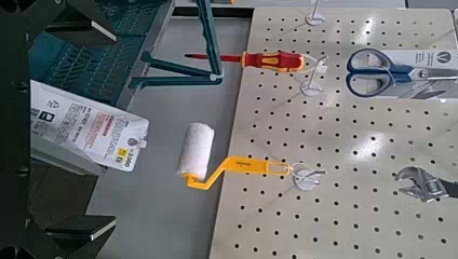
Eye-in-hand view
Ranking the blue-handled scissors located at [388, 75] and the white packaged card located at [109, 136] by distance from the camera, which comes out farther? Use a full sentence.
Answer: Of the blue-handled scissors located at [388, 75] and the white packaged card located at [109, 136], the one farther from the camera is the blue-handled scissors.
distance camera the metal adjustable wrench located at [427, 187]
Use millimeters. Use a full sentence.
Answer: The distance from the camera to the metal adjustable wrench located at [427, 187] is 278 mm.
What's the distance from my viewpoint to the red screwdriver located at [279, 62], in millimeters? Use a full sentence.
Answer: The depth at the red screwdriver located at [279, 62] is 369 mm.
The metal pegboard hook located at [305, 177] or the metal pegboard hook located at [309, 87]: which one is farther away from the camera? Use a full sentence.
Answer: Looking at the metal pegboard hook located at [305, 177] and the metal pegboard hook located at [309, 87], the one further back is the metal pegboard hook located at [309, 87].
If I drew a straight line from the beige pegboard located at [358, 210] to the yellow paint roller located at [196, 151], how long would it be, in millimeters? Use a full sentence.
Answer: The direct distance between the beige pegboard located at [358, 210] and the yellow paint roller located at [196, 151] works out to 263 mm.
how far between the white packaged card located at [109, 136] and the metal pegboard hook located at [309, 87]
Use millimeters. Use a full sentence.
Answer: The straight-line distance between the white packaged card located at [109, 136] and the metal pegboard hook located at [309, 87] is 348 mm.
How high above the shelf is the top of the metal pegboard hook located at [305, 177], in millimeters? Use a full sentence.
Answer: Measured up from the shelf, the highest point of the metal pegboard hook located at [305, 177] is at 38 mm.
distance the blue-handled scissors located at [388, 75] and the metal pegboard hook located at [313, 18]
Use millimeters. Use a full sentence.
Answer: From the blue-handled scissors located at [388, 75] to the metal pegboard hook located at [313, 18] it is 234 mm.
